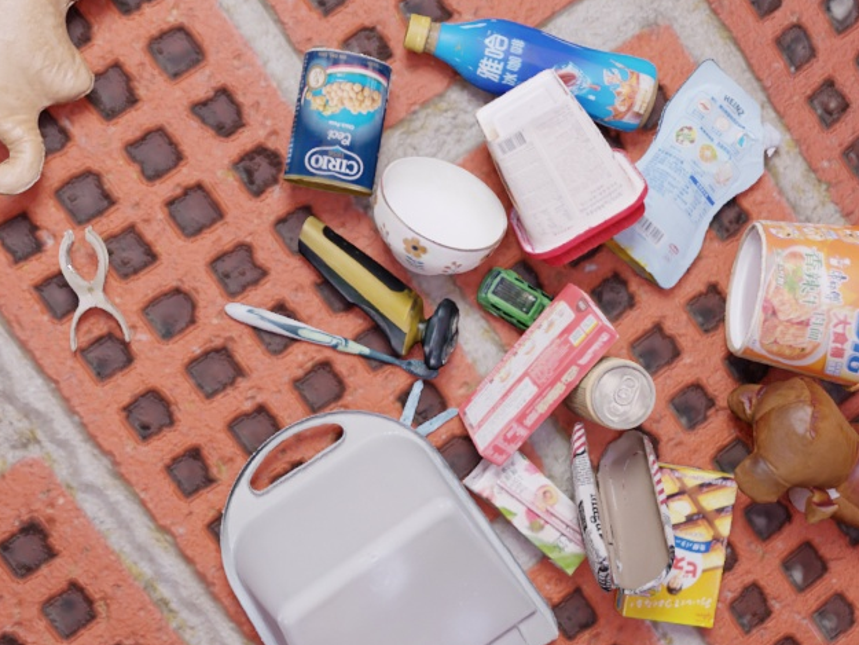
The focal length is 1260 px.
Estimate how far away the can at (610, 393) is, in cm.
107.9
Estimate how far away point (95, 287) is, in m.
1.01
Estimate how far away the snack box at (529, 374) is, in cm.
106.6
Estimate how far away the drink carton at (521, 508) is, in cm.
110.5
